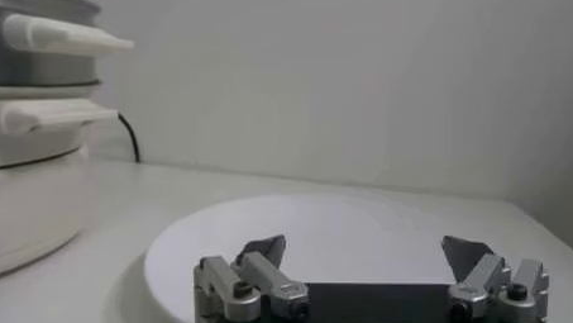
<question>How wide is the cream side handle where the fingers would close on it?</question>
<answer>around 23 millimetres</answer>
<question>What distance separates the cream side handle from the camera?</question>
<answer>around 290 millimetres</answer>
